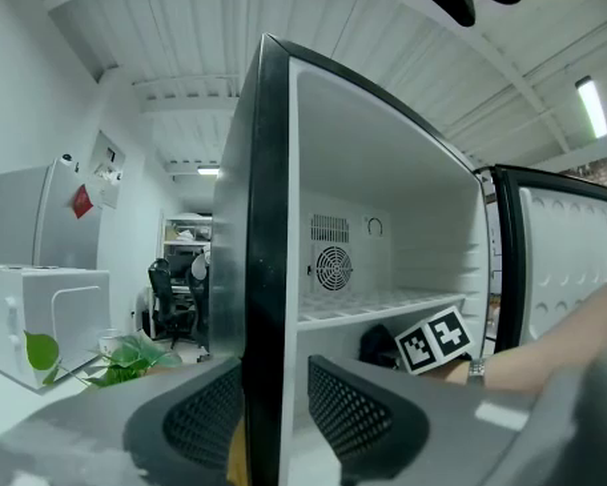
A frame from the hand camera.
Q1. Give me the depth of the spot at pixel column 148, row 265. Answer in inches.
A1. 94.9 in

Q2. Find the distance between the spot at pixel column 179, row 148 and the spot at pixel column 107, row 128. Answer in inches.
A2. 65.1 in

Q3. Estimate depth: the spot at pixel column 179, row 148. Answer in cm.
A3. 273.1 cm

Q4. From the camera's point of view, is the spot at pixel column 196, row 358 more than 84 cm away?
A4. yes

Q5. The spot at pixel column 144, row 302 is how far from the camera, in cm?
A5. 222.7 cm

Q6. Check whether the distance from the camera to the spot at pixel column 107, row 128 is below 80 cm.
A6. no

